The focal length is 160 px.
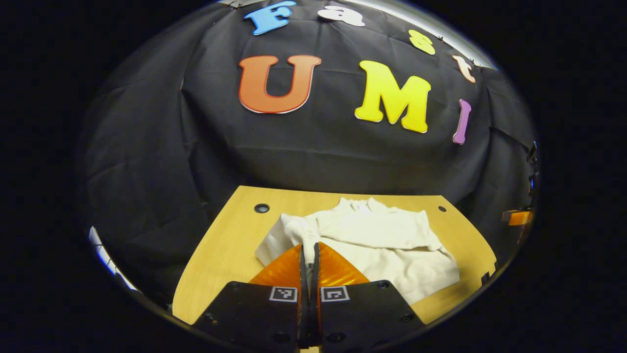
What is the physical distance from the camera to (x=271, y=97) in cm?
45.0

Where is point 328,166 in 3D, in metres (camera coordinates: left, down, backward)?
(-0.061, -0.057, -0.583)

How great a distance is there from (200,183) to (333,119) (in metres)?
0.616

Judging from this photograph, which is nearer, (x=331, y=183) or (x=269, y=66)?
(x=269, y=66)

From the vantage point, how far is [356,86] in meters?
0.438

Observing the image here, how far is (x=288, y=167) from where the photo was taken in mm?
577

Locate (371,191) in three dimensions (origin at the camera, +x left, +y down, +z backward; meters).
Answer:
(-0.262, 0.059, -0.654)

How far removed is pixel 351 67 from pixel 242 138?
486 millimetres

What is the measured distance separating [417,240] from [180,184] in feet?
2.815

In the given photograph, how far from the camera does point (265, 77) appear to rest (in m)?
0.411

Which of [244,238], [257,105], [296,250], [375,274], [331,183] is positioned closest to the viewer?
[296,250]

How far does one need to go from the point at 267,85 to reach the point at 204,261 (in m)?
0.619

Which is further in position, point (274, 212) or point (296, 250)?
point (274, 212)

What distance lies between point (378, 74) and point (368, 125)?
0.234 meters

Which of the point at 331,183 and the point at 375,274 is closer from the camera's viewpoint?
the point at 375,274

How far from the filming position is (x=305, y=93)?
0.451m

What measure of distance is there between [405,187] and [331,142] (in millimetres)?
439

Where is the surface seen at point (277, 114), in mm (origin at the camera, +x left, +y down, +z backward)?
(119, -251, -480)

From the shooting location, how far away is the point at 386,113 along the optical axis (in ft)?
1.591

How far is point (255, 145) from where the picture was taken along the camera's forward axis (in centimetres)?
52.5

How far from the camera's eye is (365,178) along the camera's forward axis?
61.8cm

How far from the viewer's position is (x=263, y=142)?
52.2 cm

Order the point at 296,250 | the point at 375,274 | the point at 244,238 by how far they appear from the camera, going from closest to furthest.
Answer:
the point at 296,250
the point at 375,274
the point at 244,238
